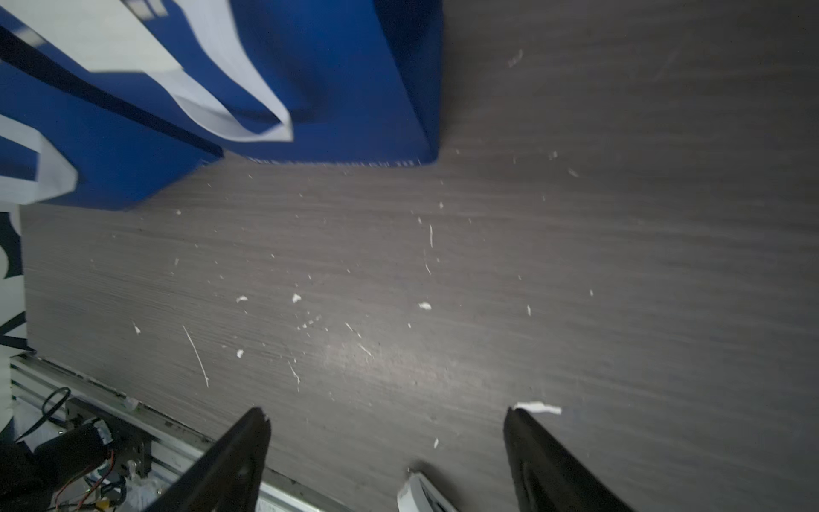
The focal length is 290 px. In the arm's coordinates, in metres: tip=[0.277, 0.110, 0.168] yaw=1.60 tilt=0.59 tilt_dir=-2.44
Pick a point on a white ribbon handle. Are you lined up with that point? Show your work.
White ribbon handle: pixel (55, 178)
Going straight down, the gripper lands at: (467, 321)
Gap right in the picture ≈ -0.349 m
Gap up in the picture ≈ 0.113 m
Picture right, in the arm's axes = (cos(yaw), sin(yaw)) = (cos(1.60), sin(1.60)) = (-0.029, 1.000)
Picture up, in the arm's axes = (-sin(yaw), cos(yaw)) = (-1.000, -0.029)
Move = gap right × picture right + gap up × picture up = -0.349 × (-0.029, 1.000) + 0.113 × (-1.000, -0.029) = (-0.103, -0.352) m
Goal = tip + move = (0.277, 0.110) + (-0.103, -0.352) = (0.174, -0.242) m
Distance to move = √((-0.103)² + (-0.352)²) = 0.367 m
Lined up (within 0.02 m)? 0.367 ≥ 0.02, so no
